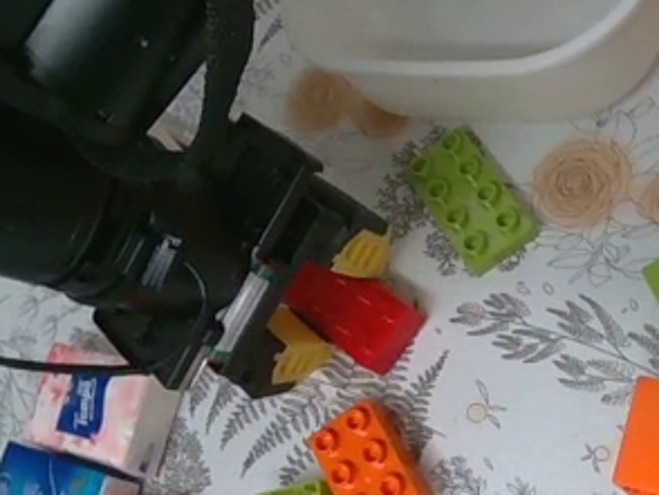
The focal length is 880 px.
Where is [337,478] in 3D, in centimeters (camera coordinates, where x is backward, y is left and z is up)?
(-34.7, -0.3, -9.4)

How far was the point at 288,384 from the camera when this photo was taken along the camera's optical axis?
0.360m

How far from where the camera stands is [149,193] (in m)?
0.277

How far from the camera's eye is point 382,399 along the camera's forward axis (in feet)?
1.226

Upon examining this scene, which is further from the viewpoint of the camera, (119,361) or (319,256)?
(119,361)

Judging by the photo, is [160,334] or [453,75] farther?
[453,75]

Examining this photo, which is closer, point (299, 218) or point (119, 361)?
point (299, 218)

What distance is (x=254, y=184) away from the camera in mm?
310

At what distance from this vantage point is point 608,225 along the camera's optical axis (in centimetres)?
35.6

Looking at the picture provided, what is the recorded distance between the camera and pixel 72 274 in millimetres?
270

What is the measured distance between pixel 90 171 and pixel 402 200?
183 millimetres

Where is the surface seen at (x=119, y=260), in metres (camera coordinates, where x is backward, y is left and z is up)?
(-0.274, 0.065, -0.005)

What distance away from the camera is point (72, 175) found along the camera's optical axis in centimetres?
25.3

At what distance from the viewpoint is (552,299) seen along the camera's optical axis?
0.356m

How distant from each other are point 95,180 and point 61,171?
0.039ft

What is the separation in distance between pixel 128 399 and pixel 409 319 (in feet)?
0.455

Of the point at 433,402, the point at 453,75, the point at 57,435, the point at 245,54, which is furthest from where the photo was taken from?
the point at 57,435

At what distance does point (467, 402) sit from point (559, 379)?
3.8 centimetres

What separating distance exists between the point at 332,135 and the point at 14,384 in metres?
0.227

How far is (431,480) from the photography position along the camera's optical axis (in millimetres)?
349

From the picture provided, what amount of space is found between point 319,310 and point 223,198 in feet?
0.293

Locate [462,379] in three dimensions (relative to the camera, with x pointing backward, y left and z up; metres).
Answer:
(-0.360, -0.055, -0.055)

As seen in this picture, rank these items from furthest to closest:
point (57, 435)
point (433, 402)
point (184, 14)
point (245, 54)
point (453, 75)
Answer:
point (57, 435), point (433, 402), point (453, 75), point (245, 54), point (184, 14)
